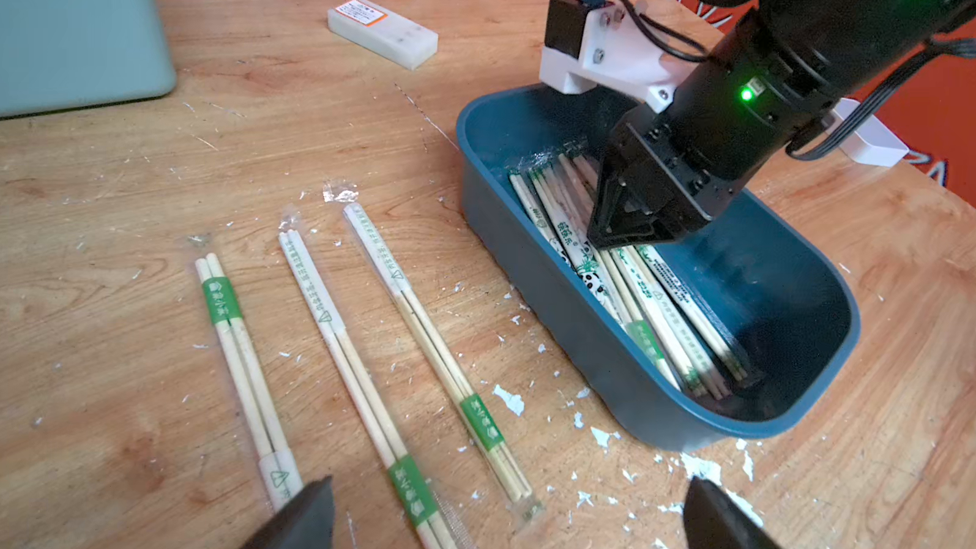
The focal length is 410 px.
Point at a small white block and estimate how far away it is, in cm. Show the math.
Position in the image: (361, 21)
Endpoints: (333, 8), (431, 55)
Span in the image = sqrt((431 - 333)**2 + (55 - 8)**2) = 109 px
True span ~ 10.4 cm
Depth = focal length * true span / span in the image = 410 * 10.4 / 109 = 39.1 cm
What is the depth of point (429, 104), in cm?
37.2
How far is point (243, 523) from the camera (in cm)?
16.9
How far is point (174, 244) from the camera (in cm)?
23.6
